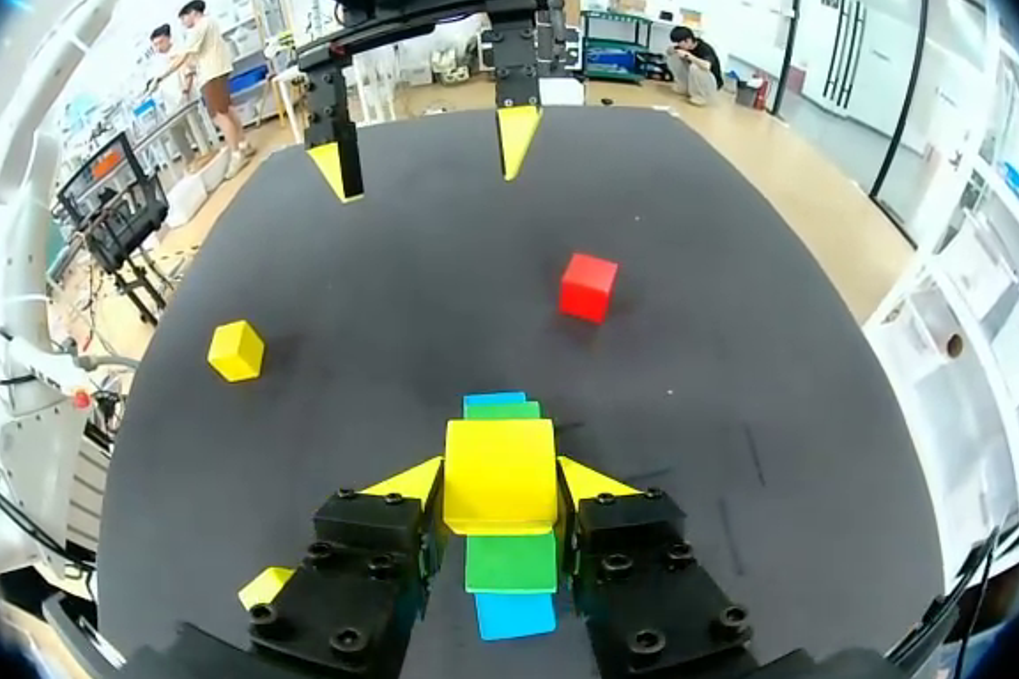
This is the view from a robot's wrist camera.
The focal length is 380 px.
(1) With x set to the yellow cube seen at (237, 347)'s center column, would img[:, :x] contain the red cube seen at (591, 276)'s center?
a) yes
b) no
Solution: b
(2) If you cut out the small matte blue cube seen at (508, 614) and the yellow cube seen at (237, 347) and pasted them in a row keeping their left-to-right order, which would be leftmost, the small matte blue cube seen at (508, 614) or the yellow cube seen at (237, 347)?
a) the yellow cube
b) the small matte blue cube
Solution: a
(3) If a ripple spread out evenly in all directions from the camera, which object would it pass second, the red cube seen at (591, 276) or the green cube seen at (505, 564)?
a) the red cube
b) the green cube
Solution: a
(4) Would the lens need a longer focus distance for the small matte blue cube seen at (508, 614) than for the yellow cube seen at (237, 347)?
a) no
b) yes
Solution: a
